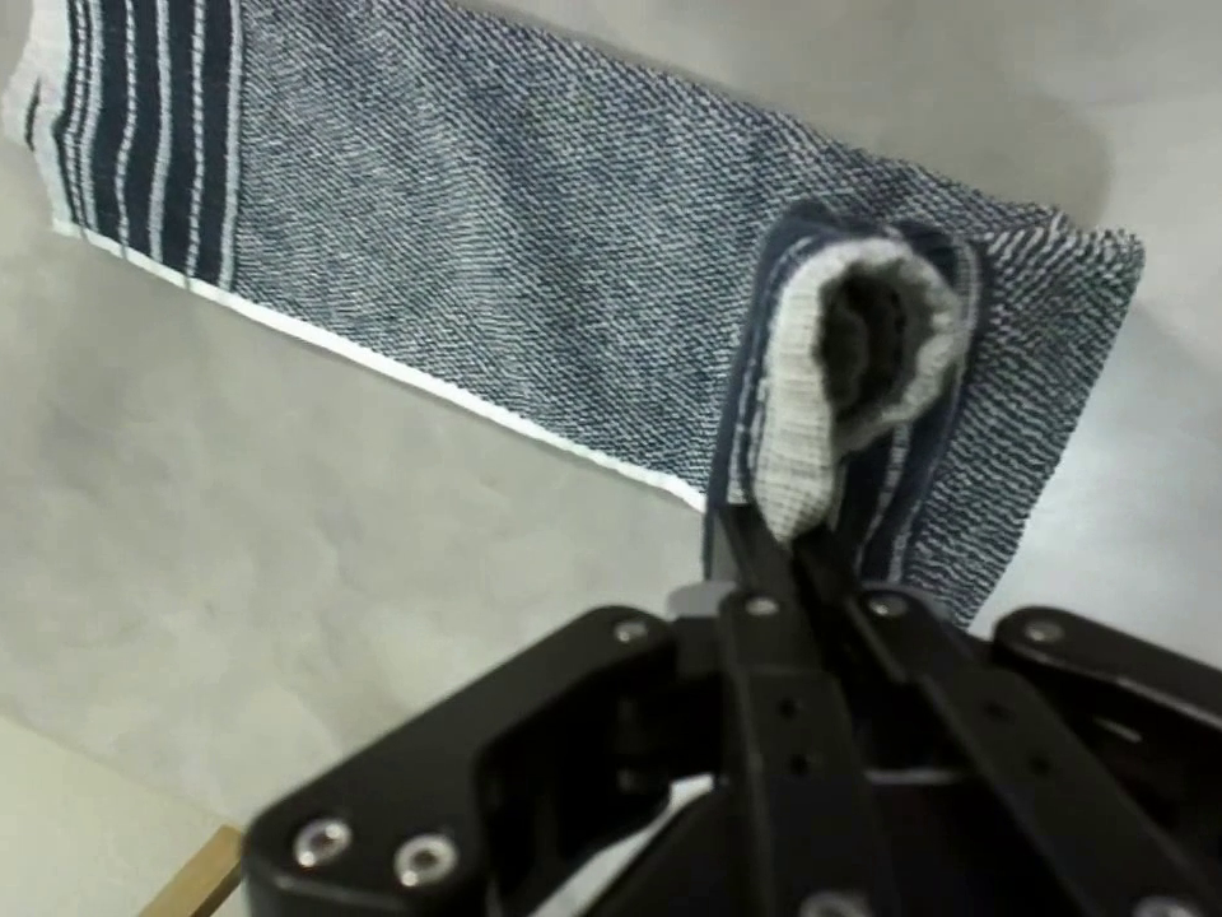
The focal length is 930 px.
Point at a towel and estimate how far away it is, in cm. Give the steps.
Location: (559, 220)
Edges: (472, 410), (620, 60)
Apparent size = √((620 − 472)² + (410 − 60)²) = 380 px
Physical size ≈ 16.4 cm
Depth = focal length × physical size ÷ apparent size = 930 × 16.4 ÷ 380 = 40.1 cm
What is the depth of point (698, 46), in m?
0.34
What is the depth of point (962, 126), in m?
0.32
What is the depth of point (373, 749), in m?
0.10
